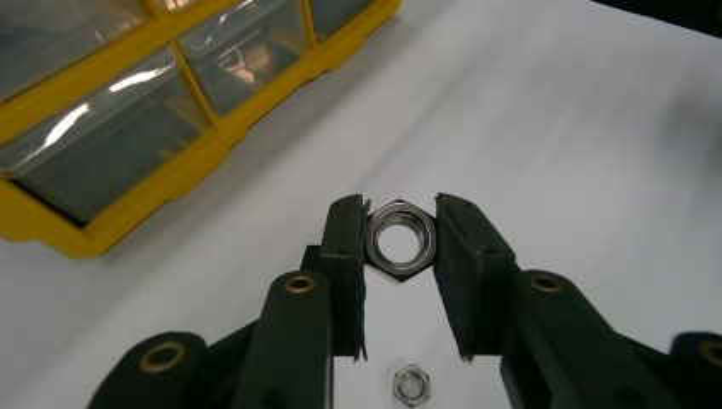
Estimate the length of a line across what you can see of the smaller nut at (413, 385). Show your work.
Physical span ≈ 2.1 cm
Endpoints: (394, 385), (429, 385)
Span in the image = 429 - 394 = 35 px
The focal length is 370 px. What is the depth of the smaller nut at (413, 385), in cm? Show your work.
Depth = focal length * physical span / span in the image = 370 * 2.1 / 35 = 22.2 cm
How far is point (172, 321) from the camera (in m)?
0.248
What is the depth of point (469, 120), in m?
0.334
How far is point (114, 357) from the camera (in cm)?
23.7
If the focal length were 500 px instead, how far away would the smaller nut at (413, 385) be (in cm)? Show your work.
Depth = focal length * physical span / span in the image = 500 * 2.1 / 35 = 30.0 cm
